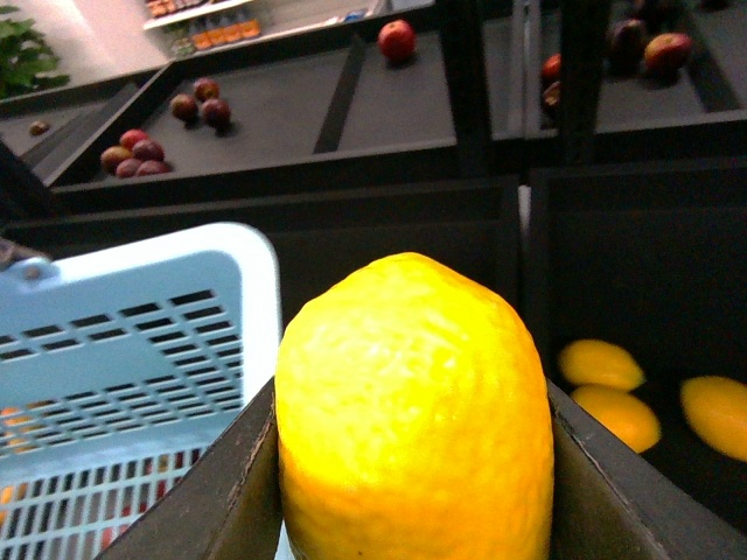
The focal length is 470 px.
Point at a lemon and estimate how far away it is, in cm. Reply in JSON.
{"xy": [414, 408], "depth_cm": 6.8}
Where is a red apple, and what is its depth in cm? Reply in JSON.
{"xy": [398, 37], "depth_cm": 114.9}
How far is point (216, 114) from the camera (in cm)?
120.9
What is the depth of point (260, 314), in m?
0.203
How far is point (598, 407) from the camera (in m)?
0.457
